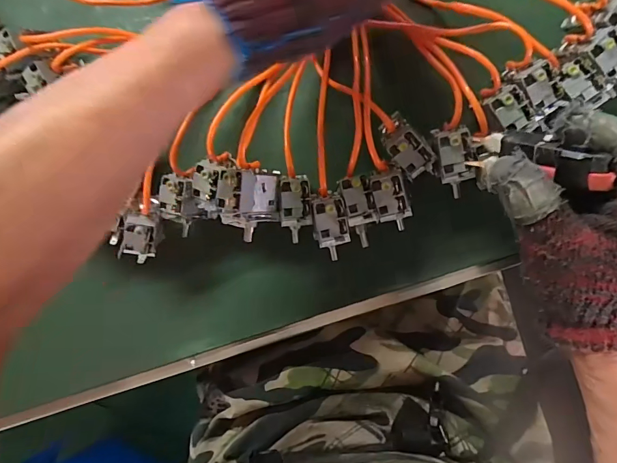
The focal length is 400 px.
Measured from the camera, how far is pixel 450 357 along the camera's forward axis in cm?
38.2

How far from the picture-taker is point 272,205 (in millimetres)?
313

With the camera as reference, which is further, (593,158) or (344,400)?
(344,400)

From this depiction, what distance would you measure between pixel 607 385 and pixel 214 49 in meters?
0.313

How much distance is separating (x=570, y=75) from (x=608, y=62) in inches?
0.92

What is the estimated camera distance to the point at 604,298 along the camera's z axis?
0.736 feet

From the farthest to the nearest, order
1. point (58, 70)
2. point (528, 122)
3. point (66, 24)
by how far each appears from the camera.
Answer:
point (66, 24) → point (58, 70) → point (528, 122)

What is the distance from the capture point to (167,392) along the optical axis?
4.041 ft

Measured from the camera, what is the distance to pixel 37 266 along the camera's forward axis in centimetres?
20.7

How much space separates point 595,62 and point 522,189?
13.0 cm

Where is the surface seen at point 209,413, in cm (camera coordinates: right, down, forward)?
(-10.4, 19.2, 42.3)

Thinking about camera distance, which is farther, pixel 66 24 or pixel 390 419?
pixel 66 24

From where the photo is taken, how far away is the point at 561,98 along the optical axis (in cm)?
27.9

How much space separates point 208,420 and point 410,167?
33.0 cm

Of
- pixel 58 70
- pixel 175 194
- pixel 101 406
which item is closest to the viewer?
pixel 175 194

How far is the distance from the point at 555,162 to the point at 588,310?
0.092 meters

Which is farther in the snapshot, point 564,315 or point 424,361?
point 424,361

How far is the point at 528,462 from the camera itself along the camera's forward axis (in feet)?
1.132

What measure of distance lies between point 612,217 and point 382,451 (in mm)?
239

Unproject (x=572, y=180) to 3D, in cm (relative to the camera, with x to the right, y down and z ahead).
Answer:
(15.0, -2.9, 22.0)

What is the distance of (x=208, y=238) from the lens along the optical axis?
382mm

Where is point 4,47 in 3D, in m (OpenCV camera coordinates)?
(-0.273, -0.166, 0.368)

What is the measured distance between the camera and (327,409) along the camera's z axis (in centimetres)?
37.0
